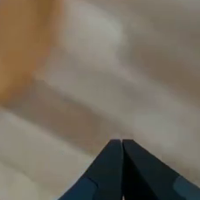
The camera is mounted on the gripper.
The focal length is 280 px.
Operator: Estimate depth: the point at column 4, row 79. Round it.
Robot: About 28 cm
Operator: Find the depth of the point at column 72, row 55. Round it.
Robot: About 29 cm
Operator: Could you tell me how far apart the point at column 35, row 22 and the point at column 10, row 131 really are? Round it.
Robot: About 11 cm
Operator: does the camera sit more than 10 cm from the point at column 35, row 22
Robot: Yes
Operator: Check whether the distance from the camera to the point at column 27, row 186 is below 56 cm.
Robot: Yes
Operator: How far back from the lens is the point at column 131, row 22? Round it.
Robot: About 29 cm
